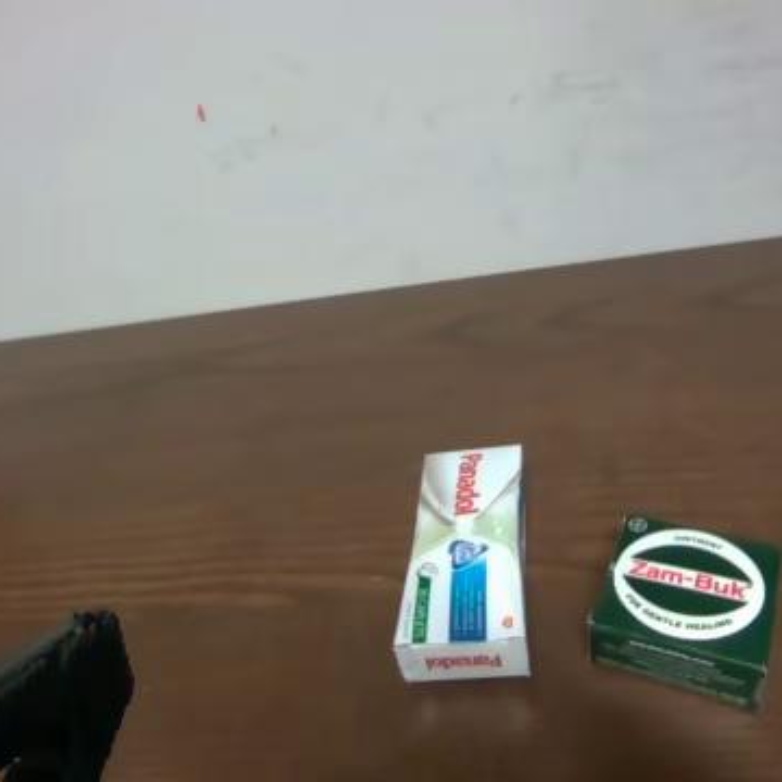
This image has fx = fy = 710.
1. Am I to the right of the green Zam-Buk box at (687, 604), meaning I should slide left? Yes or no?
No
2. How far would my fingertips travel in a straight line to get to the white Panadol box at (461, 631)?
About 0.181 metres
3. Along the approach axis, how far is the green Zam-Buk box at (687, 604) ahead of the jaws?
About 0.131 metres
